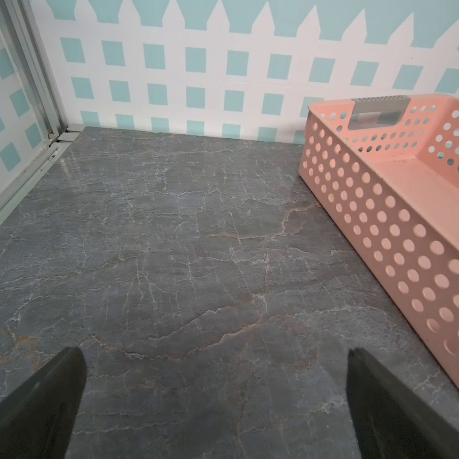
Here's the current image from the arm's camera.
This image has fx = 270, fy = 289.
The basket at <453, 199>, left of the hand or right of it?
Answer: Right for the basket at <453, 199>.
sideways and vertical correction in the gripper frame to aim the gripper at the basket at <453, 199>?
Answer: Go 296 mm to the right and 44 mm down.
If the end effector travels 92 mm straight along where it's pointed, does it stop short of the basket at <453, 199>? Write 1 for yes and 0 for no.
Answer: 1
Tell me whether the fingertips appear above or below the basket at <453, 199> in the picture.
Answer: In the picture, the fingertips are below the basket at <453, 199>.
